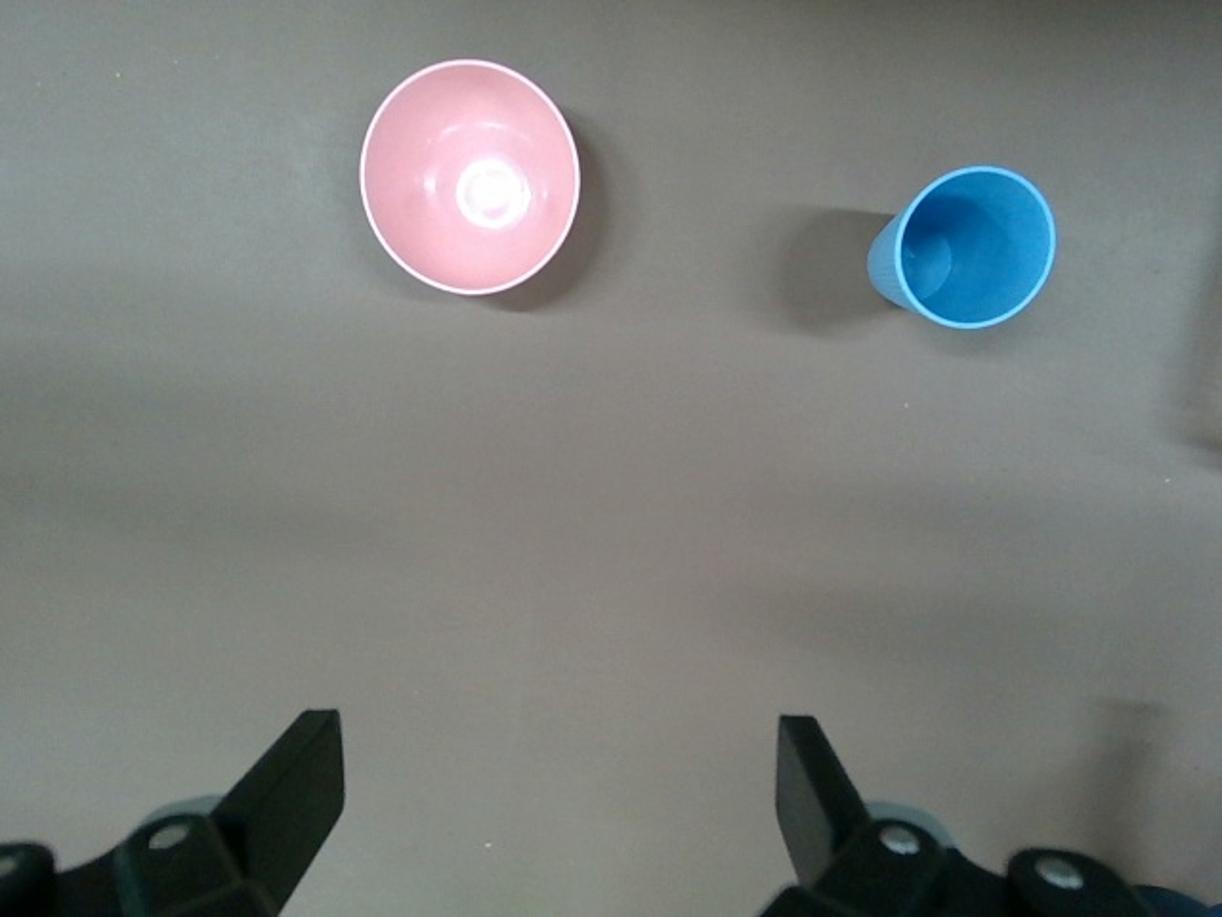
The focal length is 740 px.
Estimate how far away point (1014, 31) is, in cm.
46.0
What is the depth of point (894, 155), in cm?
47.8
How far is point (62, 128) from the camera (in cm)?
51.1
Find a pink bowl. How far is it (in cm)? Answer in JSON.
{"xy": [470, 176], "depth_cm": 49.6}
